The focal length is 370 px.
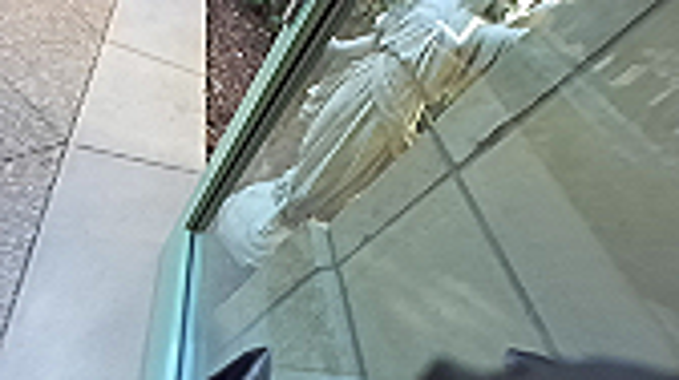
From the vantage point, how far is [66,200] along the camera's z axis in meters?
1.14

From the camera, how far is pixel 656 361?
0.618ft

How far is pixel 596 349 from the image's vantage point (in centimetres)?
20.9

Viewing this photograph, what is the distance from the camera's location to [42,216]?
1.09 m

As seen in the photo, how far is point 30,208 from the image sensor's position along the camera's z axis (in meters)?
1.09
